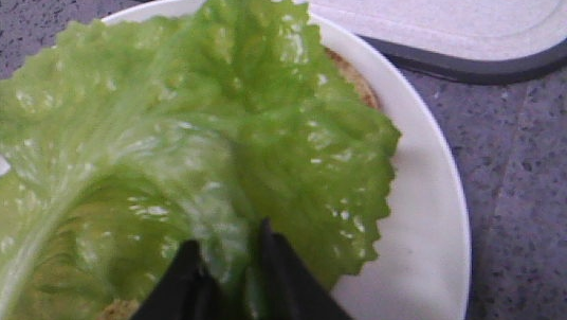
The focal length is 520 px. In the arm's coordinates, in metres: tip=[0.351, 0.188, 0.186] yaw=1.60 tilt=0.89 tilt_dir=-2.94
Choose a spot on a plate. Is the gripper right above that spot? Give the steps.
Plate: pixel (408, 296)
Spot straight below the gripper: (238, 278)
Gap right in the picture ≈ 0.040 m
Gap up in the picture ≈ 0.005 m (measured parallel to the ground, though from here the point appears below the landing spot)
Picture right, in the arm's axes = (cos(yaw), sin(yaw)) = (cos(1.60), sin(1.60)) = (-0.029, 1.000)
Picture up, in the arm's axes = (-sin(yaw), cos(yaw)) = (-1.000, -0.029)
Move = gap right · picture right + gap up · picture up = 0.040 · (-0.029, 1.000) + 0.005 · (-1.000, -0.029) = (-0.006, 0.040) m
New position = tip + move = (0.351, 0.188) + (-0.006, 0.040) = (0.345, 0.228) m
Length of the move = √((-0.006)² + 0.040²) = 0.040 m
Lined up (within 0.02 m)? 0.040 ≥ 0.02, so no
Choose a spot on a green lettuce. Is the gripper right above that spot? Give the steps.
Green lettuce: pixel (149, 136)
Spot straight below the gripper: (238, 278)
Gap right in the picture ≈ -0.016 m
Gap up in the picture ≈ 0.028 m
Picture right, in the arm's axes = (cos(yaw), sin(yaw)) = (cos(1.60), sin(1.60)) = (-0.029, 1.000)
Picture up, in the arm's axes = (-sin(yaw), cos(yaw)) = (-1.000, -0.029)
Move = gap right · picture right + gap up · picture up = -0.016 · (-0.029, 1.000) + 0.028 · (-1.000, -0.029) = (-0.028, -0.017) m
New position = tip + move = (0.351, 0.188) + (-0.028, -0.017) = (0.323, 0.171) m
Length of the move = √((-0.028)² + (-0.017)²) = 0.033 m
Lined up (within 0.02 m)? 0.033 ≥ 0.02, so no
